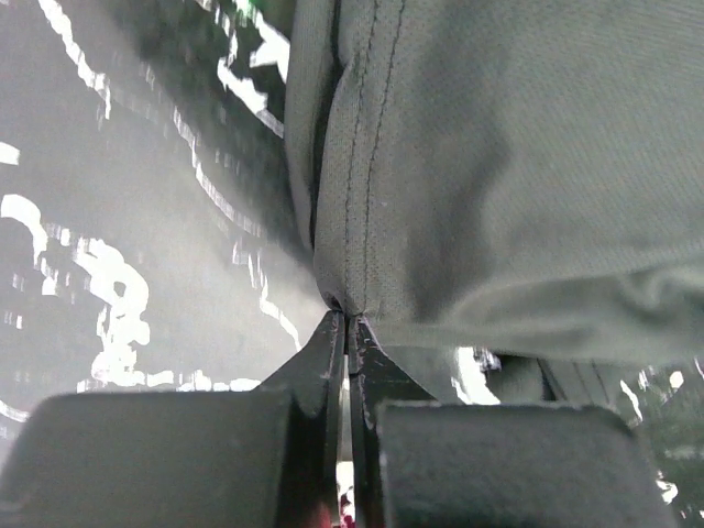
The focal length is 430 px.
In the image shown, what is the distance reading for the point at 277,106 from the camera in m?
0.114

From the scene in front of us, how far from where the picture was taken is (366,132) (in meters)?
0.113

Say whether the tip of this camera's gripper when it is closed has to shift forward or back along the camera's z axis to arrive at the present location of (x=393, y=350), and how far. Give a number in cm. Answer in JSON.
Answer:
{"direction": "forward", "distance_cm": 2.1}

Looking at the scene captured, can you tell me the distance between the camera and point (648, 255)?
0.457ft

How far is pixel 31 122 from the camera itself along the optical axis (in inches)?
4.39

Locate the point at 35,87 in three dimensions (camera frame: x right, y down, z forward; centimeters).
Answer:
(-8.0, -4.5, 10.7)

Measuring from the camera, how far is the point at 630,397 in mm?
204

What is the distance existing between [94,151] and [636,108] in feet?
0.490

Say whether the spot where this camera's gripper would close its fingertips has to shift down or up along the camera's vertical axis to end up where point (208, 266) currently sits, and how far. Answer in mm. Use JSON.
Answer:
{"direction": "up", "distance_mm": 20}

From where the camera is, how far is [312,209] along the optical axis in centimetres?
12.7

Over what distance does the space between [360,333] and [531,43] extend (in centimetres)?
8.6

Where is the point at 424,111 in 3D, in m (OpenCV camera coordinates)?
(0.019, -0.041, 0.113)

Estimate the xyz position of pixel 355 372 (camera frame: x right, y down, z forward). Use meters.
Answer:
(0.000, 0.022, 0.092)

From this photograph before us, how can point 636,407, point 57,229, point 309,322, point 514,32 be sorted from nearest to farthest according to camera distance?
point 514,32
point 57,229
point 309,322
point 636,407

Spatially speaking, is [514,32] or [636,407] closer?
[514,32]

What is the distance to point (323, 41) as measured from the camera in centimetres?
10.3

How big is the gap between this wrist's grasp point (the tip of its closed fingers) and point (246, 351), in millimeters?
46

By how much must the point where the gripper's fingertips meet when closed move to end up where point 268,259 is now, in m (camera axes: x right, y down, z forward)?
(-0.026, -0.022, -0.007)

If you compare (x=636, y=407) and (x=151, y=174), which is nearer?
(x=151, y=174)

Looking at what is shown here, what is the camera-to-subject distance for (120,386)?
0.174 metres

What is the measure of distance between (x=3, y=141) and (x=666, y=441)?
1.038 ft

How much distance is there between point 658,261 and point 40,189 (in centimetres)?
19.4

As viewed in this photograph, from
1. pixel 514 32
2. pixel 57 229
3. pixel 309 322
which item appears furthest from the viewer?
pixel 309 322

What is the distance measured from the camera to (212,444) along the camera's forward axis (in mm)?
32

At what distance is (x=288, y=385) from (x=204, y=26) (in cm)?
8.6

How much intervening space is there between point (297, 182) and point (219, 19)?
0.044 m
